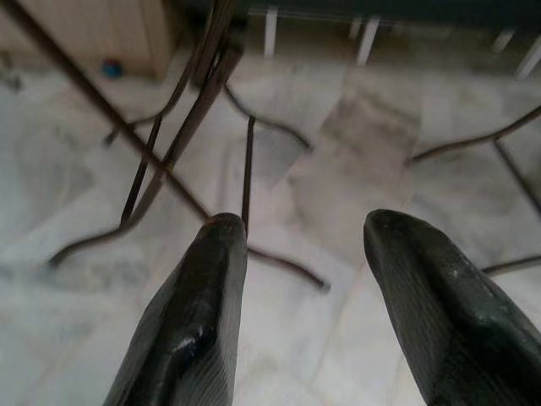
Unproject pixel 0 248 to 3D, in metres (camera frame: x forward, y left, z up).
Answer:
(0.826, 0.653, -0.123)

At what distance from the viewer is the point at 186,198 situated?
0.606 metres

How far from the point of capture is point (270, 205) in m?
0.942

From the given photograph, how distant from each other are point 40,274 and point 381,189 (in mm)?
915

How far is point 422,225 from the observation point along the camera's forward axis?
0.262ft

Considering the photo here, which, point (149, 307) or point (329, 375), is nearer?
point (149, 307)

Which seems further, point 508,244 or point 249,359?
point 508,244

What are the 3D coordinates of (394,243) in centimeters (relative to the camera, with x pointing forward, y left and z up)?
(8.1, -3.0, -1.1)

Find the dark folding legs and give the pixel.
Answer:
(169,144)

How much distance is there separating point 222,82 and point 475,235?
82.2 cm

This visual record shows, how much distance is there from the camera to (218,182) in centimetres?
98.6

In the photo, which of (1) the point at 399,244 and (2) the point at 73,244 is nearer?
(1) the point at 399,244

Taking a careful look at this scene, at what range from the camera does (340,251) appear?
34.24 inches

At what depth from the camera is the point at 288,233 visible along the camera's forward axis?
89.3 cm

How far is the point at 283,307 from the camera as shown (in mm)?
774

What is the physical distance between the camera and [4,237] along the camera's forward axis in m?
0.841

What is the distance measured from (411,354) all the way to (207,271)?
0.164 ft

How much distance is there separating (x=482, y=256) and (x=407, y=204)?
0.226m
